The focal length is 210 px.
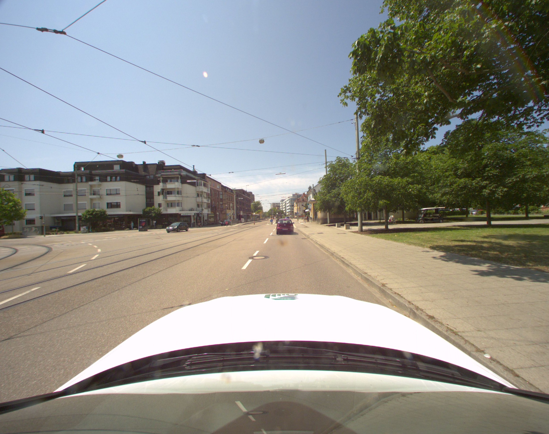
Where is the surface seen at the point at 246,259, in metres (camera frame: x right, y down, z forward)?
(-1.16, 1.59, 7.48)

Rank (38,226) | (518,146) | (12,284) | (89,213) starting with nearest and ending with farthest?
(12,284), (518,146), (89,213), (38,226)

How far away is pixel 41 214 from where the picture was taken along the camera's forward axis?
39571 millimetres

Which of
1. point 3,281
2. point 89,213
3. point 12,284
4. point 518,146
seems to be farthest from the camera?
point 89,213

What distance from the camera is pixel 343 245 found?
10.00 meters

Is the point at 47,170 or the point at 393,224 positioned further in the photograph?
the point at 47,170

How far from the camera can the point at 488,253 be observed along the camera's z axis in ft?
20.7

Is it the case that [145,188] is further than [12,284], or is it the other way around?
[145,188]

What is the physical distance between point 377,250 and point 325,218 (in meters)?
27.5

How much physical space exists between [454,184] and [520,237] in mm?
9112

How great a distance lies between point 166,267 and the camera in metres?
7.07

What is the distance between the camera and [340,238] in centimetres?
1295

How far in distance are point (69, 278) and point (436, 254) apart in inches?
442

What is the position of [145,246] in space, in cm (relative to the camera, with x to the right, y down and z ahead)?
(-878, 200, 1357)

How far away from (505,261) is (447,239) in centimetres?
510

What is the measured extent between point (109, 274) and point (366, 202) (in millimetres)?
15347

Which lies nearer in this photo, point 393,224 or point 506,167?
point 506,167

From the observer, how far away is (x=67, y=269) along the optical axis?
7.37 m

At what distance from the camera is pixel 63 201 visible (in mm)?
42815

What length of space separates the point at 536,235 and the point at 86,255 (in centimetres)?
2226

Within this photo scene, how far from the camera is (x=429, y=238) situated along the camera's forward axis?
10.6m

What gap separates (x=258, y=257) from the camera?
813cm

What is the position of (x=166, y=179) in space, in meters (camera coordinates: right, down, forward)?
(-26.18, -8.45, 48.20)
